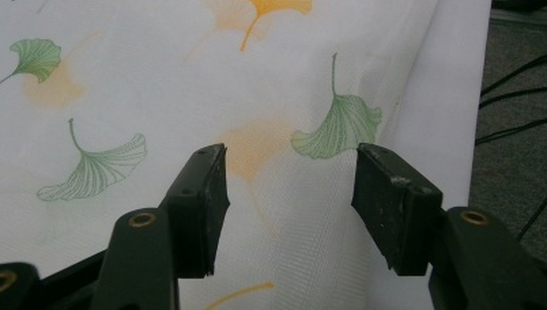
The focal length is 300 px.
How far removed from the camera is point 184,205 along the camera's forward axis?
7.0 centimetres

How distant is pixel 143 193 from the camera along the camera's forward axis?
0.149 m

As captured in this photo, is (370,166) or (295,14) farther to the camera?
(295,14)

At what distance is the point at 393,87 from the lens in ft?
0.488

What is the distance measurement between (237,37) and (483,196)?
91.9 cm

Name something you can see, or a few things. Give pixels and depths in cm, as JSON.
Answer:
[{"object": "fabric", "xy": [191, 97], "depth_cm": 16.8}]

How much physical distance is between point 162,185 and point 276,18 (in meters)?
0.120

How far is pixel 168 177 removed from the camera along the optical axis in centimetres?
15.0

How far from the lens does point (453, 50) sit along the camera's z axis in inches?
6.16

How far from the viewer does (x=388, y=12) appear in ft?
0.553

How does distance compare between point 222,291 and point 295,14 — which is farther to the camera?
point 295,14

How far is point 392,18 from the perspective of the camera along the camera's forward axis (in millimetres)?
166

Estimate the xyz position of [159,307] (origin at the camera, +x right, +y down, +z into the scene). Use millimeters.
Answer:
(-18, 25, 47)

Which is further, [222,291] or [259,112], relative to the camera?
[259,112]

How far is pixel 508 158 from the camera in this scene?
862mm

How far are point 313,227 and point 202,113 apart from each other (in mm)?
86

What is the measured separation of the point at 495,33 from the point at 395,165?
51.06 inches

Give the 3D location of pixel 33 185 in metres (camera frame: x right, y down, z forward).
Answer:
(-0.131, 0.017, 0.161)
